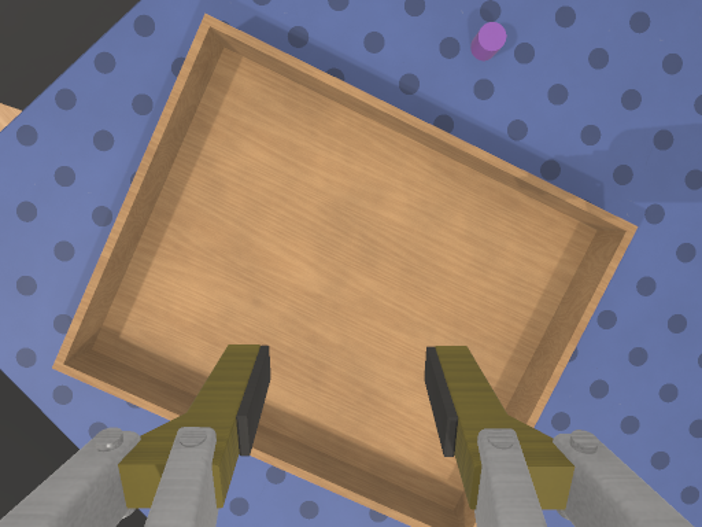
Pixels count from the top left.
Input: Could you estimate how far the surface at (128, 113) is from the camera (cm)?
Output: 32.5 centimeters
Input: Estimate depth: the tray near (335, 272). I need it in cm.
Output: 33.4 centimeters
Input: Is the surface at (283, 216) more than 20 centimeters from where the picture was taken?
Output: yes
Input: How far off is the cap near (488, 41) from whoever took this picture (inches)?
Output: 12.1 inches
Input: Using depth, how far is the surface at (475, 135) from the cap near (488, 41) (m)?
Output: 0.060 meters
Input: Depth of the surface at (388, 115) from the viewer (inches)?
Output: 11.7 inches
